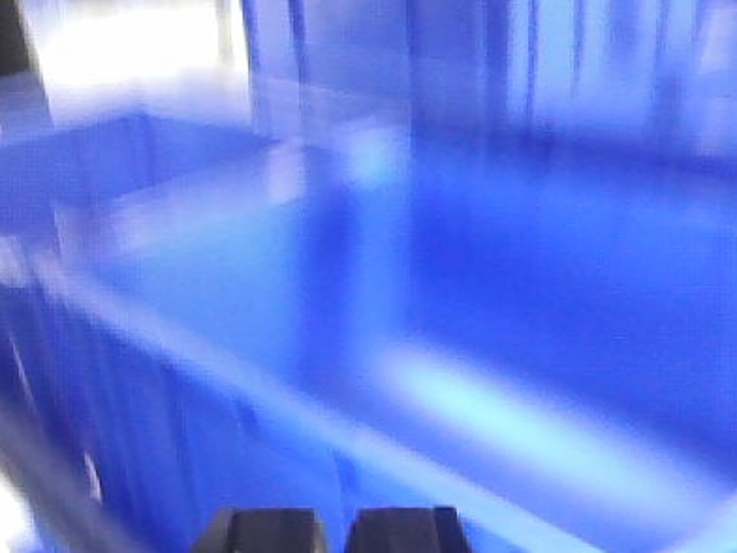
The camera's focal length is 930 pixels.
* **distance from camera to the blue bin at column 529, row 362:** 0.670 m
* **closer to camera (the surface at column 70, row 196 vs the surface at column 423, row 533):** the surface at column 423, row 533
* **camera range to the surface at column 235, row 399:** 0.388 m
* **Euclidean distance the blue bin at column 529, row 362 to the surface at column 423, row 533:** 0.576 m
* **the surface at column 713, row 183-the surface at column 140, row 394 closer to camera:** the surface at column 140, row 394
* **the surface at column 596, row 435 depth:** 0.608 m
